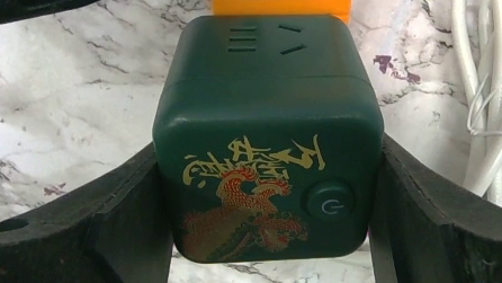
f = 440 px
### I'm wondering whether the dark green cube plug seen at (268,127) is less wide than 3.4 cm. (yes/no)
No.

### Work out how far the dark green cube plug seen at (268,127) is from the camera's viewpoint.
Around 10.2 cm.

